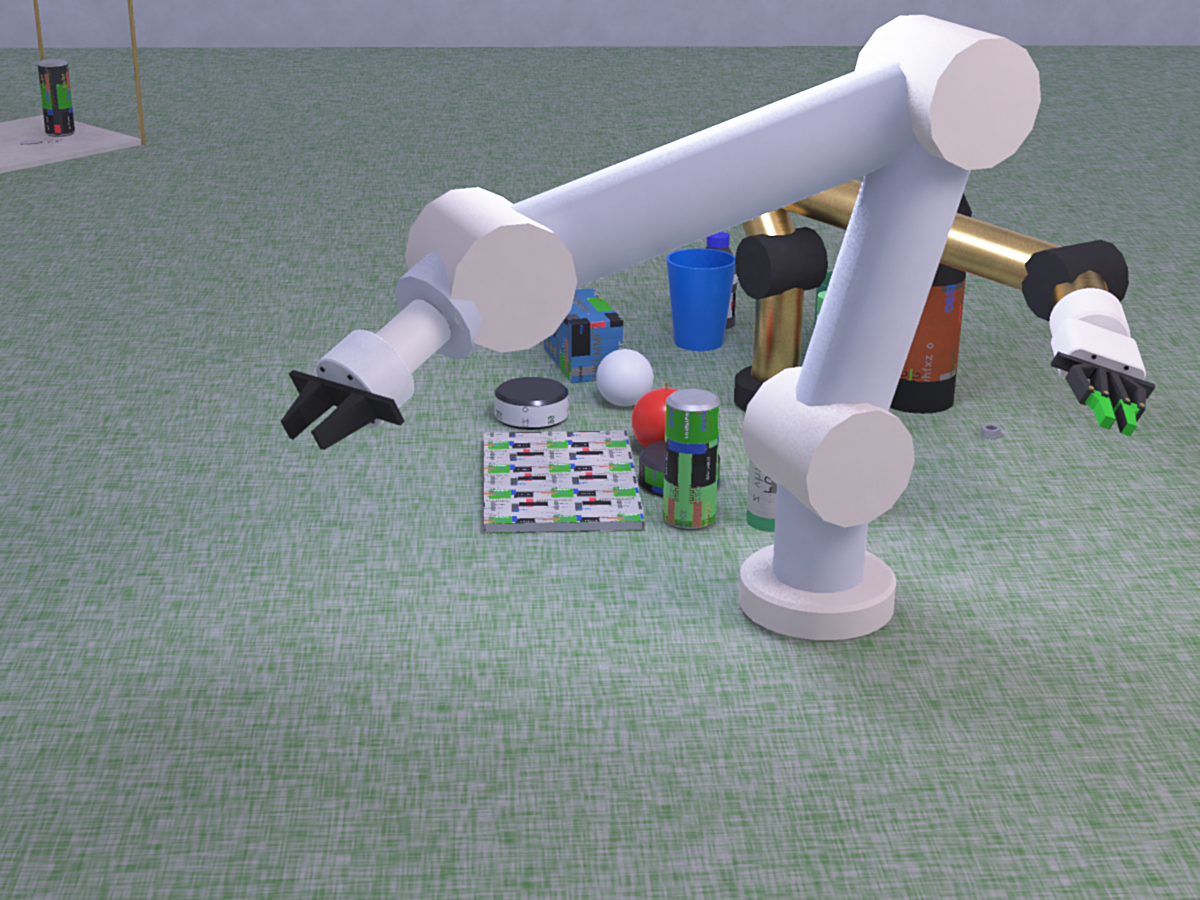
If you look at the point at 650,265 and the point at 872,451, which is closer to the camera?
the point at 872,451

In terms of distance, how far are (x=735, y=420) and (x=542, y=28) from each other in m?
2.346

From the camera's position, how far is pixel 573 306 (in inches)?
85.06

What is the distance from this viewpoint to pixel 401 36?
413.5 cm

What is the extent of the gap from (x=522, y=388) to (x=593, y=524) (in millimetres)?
313

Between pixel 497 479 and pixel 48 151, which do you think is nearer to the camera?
pixel 497 479

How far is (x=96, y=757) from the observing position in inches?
54.13

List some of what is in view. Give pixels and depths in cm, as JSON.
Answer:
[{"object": "can", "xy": [691, 459], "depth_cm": 172.4}, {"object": "box", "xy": [585, 336], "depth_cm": 211.2}]

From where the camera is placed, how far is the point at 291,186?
9.734 ft

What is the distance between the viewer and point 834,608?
154.0cm

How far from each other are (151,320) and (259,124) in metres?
1.155

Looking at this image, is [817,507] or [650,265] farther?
[650,265]

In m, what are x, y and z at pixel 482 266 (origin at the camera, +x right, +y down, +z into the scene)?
(-0.092, -0.144, 1.383)

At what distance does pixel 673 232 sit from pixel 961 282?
26.64 inches

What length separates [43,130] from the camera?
328.5 cm

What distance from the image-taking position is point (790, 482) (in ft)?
4.978

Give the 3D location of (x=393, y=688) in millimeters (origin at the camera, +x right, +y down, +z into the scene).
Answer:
(-173, 199, 1474)

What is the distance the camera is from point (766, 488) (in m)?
1.740
